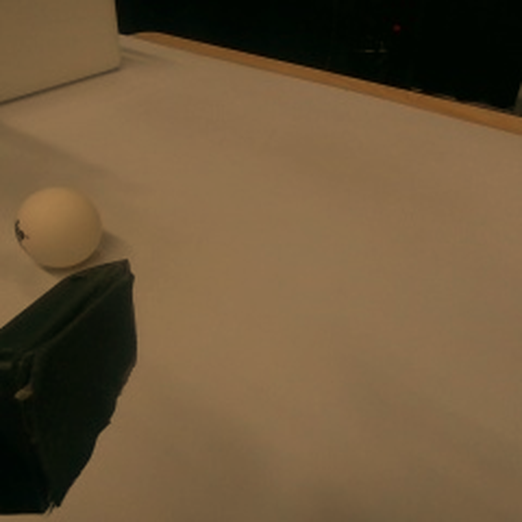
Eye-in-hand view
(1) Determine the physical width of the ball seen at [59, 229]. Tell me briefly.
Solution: Just about 3.9 cm.
